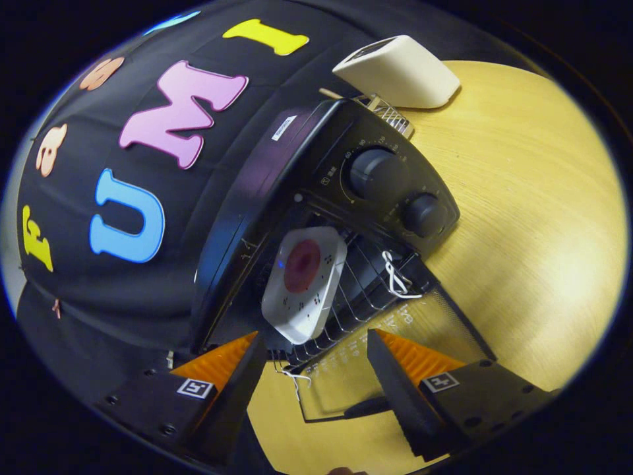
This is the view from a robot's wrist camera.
Could you estimate how far the toaster oven @ column 284, row 178 is from the camera (inches)? -> around 4.4 in
Is the separation between the surface at column 290, row 280 and the camera under 14 in? Return a boolean. -> true
Of the surface at column 212, row 101 and the surface at column 281, row 381, which lies nearer to the camera? -> the surface at column 281, row 381
I want to know how far the surface at column 281, row 381 is from the toaster oven @ column 284, row 178. (Unit: inches) -> around 16.3 in
How far apart are the surface at column 237, row 394 and the surface at column 239, row 132 in real space, point to point (inches)? -> around 26.4 in
